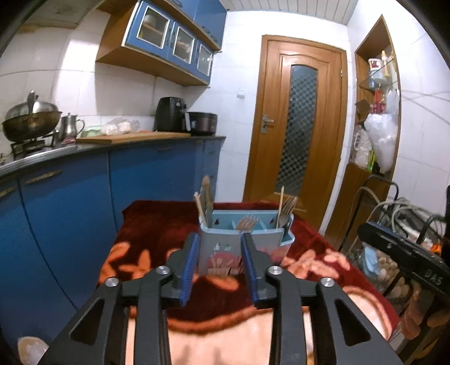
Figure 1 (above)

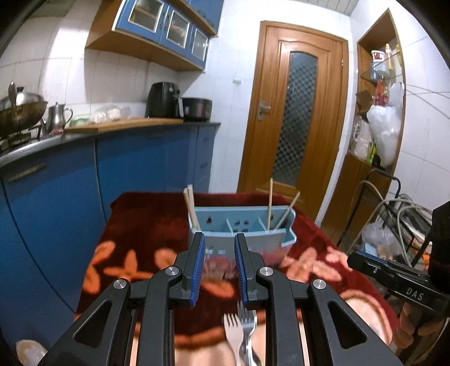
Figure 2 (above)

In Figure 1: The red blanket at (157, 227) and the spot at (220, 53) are 178.1 cm apart.
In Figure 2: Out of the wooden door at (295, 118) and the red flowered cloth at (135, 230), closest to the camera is the red flowered cloth.
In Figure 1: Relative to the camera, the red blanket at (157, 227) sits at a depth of 42.7 cm.
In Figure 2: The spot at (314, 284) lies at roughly 6.3 cm from the camera.
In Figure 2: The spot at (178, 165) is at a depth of 110.8 cm.
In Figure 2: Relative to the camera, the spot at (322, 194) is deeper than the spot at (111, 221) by 108.7 cm.
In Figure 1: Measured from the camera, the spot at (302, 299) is 6.1 cm away.
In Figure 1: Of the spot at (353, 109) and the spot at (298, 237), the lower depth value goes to the spot at (298, 237).
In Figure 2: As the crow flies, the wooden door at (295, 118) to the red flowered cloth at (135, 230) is 147.8 cm.
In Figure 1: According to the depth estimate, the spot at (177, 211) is 52.6 cm from the camera.
